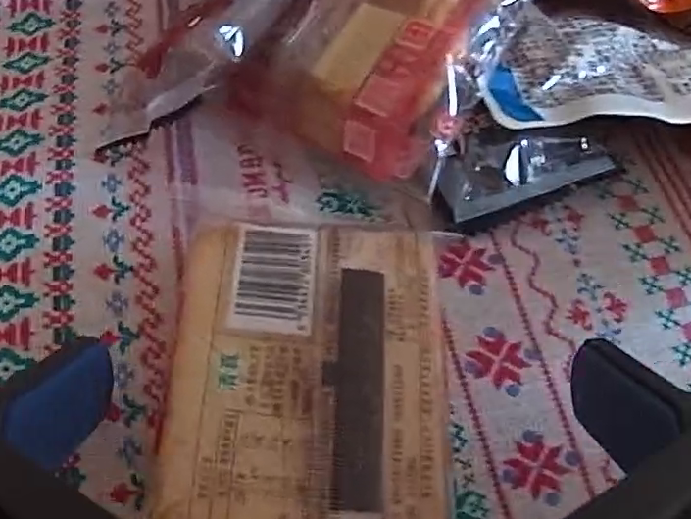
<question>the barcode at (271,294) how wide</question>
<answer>Around 17 millimeters.</answer>
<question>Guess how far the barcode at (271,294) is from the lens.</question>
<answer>Around 153 millimeters.</answer>
